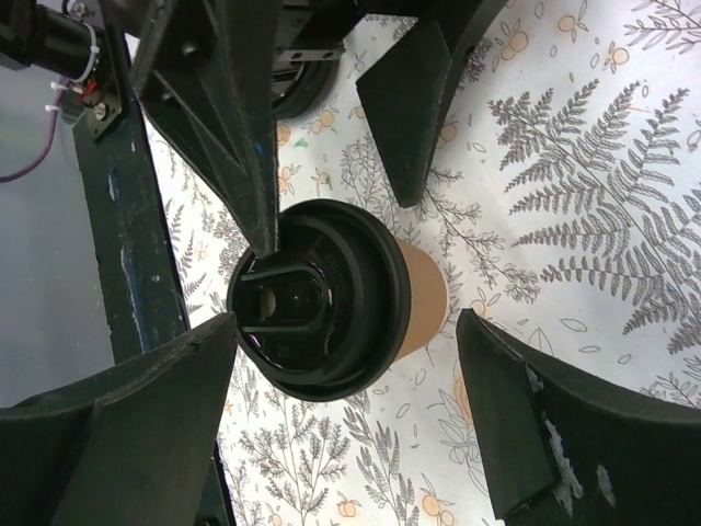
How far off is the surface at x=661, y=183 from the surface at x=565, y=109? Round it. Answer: 6 cm
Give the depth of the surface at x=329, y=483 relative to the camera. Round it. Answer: 29 cm
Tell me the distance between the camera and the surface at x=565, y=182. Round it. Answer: 22 cm
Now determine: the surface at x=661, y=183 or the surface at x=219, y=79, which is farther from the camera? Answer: the surface at x=661, y=183
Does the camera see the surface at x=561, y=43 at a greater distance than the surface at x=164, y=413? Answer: yes
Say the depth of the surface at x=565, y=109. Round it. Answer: 22 cm
